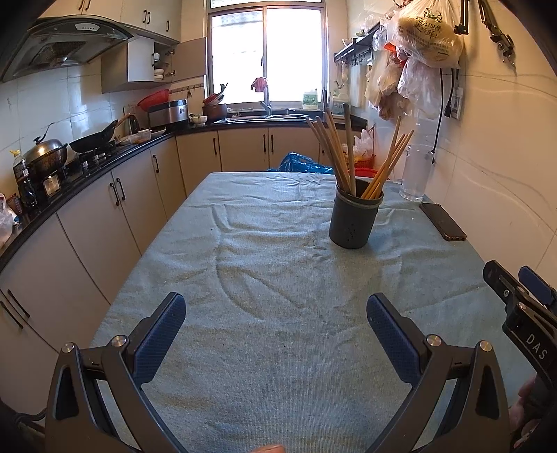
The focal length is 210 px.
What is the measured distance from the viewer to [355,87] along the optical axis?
135.0 centimetres

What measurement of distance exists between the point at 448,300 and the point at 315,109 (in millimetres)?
1978

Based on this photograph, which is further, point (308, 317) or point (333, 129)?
point (333, 129)

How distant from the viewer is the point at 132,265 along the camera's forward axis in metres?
1.012

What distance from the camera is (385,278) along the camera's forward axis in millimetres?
299

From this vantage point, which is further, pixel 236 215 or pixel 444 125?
pixel 444 125

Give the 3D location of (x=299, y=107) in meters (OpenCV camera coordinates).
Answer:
(0.223, -1.201, 1.807)

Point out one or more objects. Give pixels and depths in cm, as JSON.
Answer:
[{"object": "dark grey holder", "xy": [355, 221], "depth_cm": 32.6}, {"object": "teal tablecloth", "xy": [272, 279], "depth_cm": 30.3}]

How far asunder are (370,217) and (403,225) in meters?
0.163

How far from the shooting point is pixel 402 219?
44.0cm

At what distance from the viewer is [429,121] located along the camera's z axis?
61.6cm

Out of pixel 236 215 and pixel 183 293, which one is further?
pixel 236 215

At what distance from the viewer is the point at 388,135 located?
101.5cm

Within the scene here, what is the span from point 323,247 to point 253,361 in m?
0.223

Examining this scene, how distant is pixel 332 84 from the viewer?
1547mm

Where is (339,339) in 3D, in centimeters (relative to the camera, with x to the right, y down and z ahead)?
(7.3, 12.6, 22.2)

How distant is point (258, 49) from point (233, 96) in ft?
1.849

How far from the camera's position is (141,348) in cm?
6.2
